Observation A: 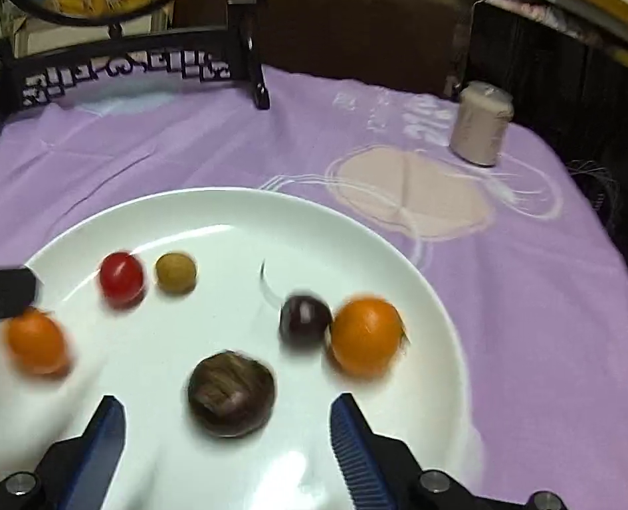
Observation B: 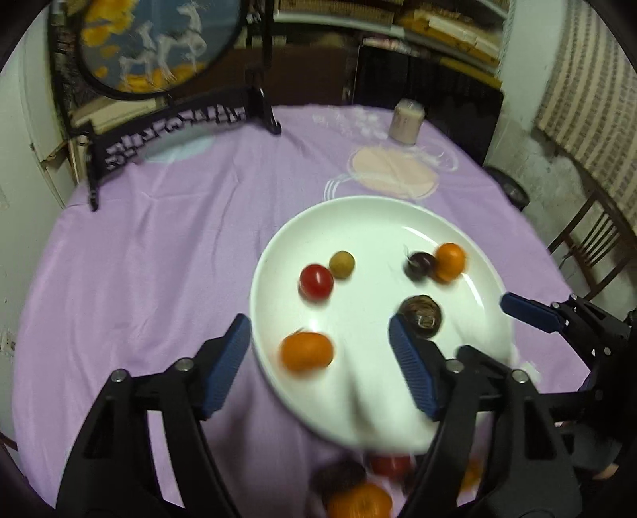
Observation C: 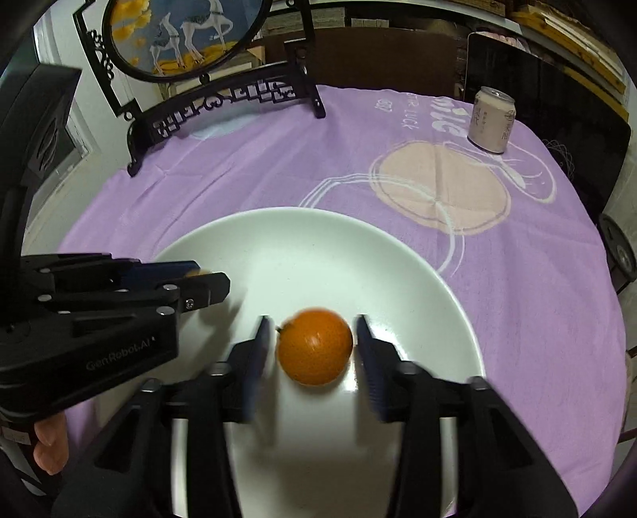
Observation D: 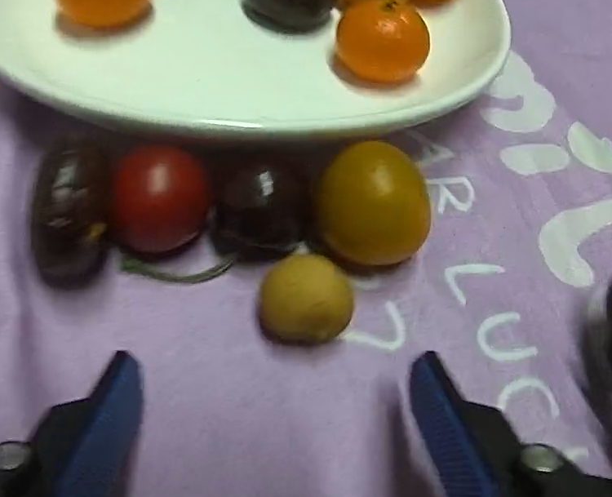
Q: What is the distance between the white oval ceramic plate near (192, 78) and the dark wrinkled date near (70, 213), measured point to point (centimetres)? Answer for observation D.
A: 8.7 cm
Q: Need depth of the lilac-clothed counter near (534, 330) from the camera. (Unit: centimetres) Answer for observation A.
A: 25.8 cm
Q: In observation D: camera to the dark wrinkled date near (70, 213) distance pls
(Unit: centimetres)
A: 11.5 cm
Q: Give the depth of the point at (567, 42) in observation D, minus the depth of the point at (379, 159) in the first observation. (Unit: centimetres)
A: -15.0 cm
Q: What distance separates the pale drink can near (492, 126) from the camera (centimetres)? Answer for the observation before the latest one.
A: 22.7 cm
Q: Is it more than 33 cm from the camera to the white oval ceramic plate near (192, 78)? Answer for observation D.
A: no
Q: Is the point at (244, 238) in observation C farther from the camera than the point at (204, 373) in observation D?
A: yes
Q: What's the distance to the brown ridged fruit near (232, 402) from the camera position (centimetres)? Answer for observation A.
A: 16.3 cm
